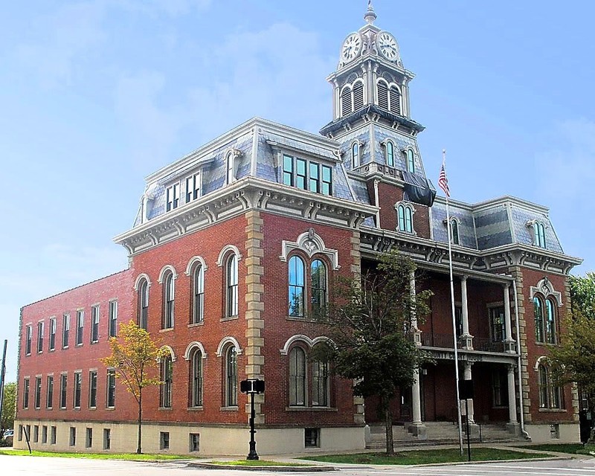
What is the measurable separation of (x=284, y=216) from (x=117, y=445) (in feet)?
56.7

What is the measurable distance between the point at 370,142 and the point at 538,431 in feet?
64.8

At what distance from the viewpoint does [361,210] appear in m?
36.8

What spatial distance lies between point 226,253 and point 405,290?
26.8 feet

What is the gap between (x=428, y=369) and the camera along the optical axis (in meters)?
43.5

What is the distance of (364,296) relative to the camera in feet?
104

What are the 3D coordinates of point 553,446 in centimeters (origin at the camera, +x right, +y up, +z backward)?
(1292, -1052, -3897)

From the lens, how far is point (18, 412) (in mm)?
56000

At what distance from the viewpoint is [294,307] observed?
1335 inches

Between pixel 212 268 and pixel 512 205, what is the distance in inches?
874

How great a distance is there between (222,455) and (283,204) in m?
11.0

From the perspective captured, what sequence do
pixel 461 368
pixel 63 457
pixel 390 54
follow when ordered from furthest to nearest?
pixel 390 54
pixel 461 368
pixel 63 457

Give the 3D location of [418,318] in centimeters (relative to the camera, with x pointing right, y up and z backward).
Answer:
(500, -334, -3200)

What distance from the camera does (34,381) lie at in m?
54.7

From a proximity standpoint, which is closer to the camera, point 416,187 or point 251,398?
point 251,398

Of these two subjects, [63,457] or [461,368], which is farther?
[461,368]

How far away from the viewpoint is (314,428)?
1299 inches

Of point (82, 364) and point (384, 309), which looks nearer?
point (384, 309)

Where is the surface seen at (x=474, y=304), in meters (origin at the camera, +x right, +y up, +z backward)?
(10.88, -4.08, -47.41)

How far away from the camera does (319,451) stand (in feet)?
107

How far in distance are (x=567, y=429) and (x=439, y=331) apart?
10.4m

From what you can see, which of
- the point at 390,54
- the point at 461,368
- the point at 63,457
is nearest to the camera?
the point at 63,457

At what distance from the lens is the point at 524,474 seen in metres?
22.3
